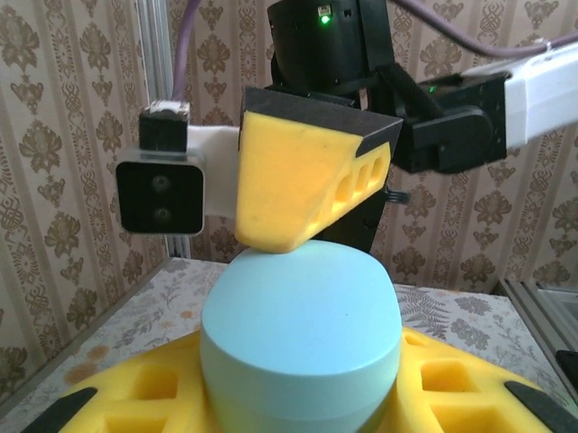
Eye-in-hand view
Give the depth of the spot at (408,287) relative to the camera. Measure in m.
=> 0.704 meters
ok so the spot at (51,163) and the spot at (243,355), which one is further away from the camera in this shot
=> The spot at (51,163)
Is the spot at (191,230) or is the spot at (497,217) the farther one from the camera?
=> The spot at (497,217)
